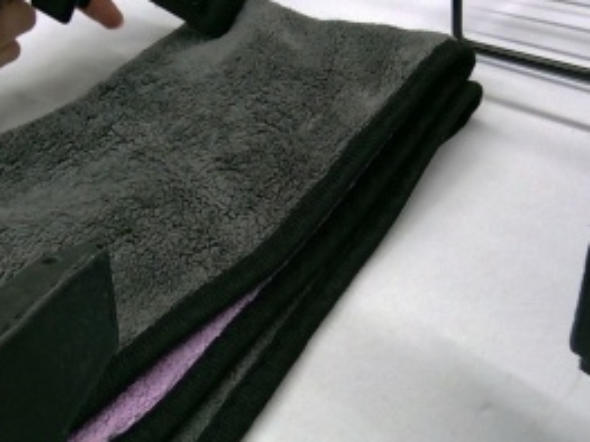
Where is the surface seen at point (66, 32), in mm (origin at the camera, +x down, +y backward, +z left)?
(-124, -320, 150)

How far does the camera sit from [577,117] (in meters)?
0.178

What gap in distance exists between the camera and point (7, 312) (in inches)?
2.61

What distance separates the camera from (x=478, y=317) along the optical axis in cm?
13.9

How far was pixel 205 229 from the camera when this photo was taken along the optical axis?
0.514ft

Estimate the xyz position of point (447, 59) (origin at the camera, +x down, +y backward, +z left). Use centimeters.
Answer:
(-5.6, -16.8, -5.3)

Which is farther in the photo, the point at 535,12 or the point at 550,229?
the point at 535,12

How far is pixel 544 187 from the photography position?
0.532ft

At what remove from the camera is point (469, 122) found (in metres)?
0.188

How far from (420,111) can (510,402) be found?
0.098m

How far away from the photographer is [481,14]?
0.231 m

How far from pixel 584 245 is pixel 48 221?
17.5 centimetres

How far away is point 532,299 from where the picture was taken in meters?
0.139

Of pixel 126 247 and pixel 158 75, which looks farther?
pixel 158 75

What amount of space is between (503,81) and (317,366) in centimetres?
13.9

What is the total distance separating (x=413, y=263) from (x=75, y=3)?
196 mm

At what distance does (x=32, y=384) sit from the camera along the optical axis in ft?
0.217

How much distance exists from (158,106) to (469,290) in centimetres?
14.2

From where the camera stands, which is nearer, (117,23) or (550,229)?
(550,229)

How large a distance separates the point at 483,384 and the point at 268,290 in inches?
2.56

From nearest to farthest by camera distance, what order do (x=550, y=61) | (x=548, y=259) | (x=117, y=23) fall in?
(x=548, y=259) → (x=550, y=61) → (x=117, y=23)

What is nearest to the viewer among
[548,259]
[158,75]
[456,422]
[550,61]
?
[456,422]

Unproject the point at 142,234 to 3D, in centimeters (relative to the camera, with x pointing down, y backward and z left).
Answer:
(0.4, -16.0, 5.0)
